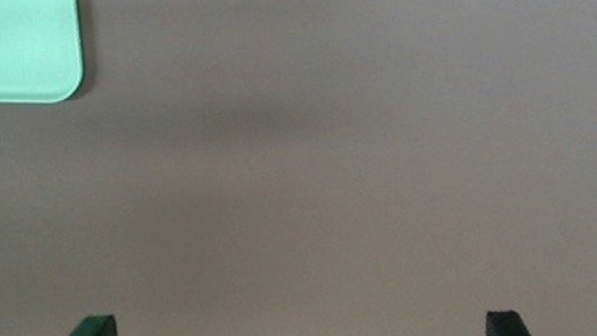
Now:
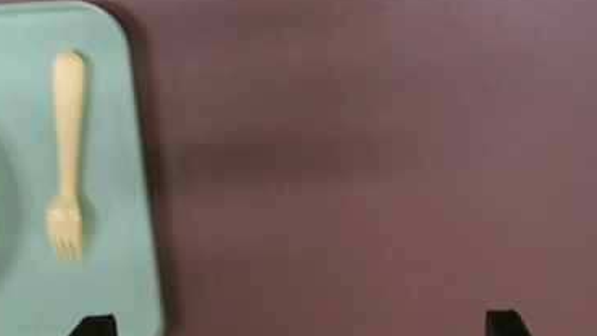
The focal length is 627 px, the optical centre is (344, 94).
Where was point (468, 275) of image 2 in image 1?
[322, 38]
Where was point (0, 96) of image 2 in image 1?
out of view
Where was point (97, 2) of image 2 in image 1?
out of view
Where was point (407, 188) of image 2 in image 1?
out of view
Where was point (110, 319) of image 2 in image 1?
on the gripper
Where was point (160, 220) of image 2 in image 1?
out of view
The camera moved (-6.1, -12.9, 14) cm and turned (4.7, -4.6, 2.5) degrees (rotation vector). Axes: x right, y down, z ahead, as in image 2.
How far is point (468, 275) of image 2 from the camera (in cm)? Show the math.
Match in image 1: (322, 38)
Lens distortion: small
With the camera's turn undone = (322, 38) rotated by (-4.7, 4.6, -2.5) degrees = (371, 89)
Parallax in y = 89 - 275 = -186 px
Pixels from centre = 89 - 94 = -5 px
Depth = (focal length · move down - pixels from centre · move ahead) / parallax = (627 · (-12.9) - (-5) · 14) / (-186) = (-8088.3 - (-70)) / (-186) = -8018.3 / (-186) = 43.1 cm
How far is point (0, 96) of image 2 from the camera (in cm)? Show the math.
Match in image 1: out of view, so can't triangulate
Depth ≈ 44.1 cm
